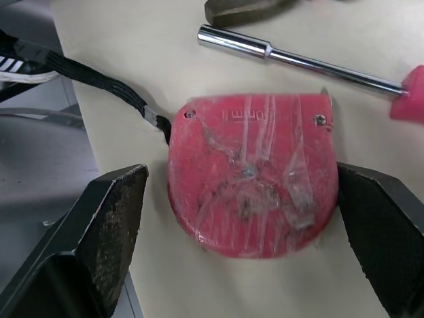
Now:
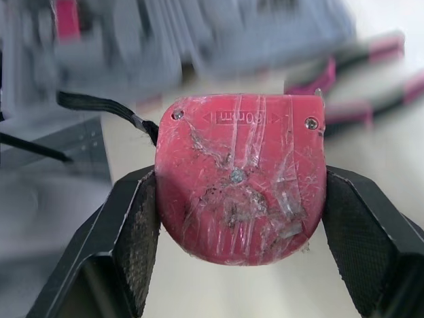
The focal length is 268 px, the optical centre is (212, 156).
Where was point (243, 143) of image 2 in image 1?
moved
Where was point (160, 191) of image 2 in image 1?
on the gripper
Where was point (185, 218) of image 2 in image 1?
moved
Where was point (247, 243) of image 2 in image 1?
moved
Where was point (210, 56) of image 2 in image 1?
out of view
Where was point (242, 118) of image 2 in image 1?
moved
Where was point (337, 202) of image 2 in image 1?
on the gripper
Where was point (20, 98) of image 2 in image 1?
out of view
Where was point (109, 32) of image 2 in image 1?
out of view
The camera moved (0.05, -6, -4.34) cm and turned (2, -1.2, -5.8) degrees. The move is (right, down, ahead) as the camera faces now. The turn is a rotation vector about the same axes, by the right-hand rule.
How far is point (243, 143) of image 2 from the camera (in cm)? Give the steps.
In image 1: it moved, so can't triangulate
Depth by eye ≈ 9.0 cm
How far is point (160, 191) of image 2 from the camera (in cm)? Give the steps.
In image 1: it moves with the camera, so can't triangulate
Depth by eye ≈ 8.9 cm
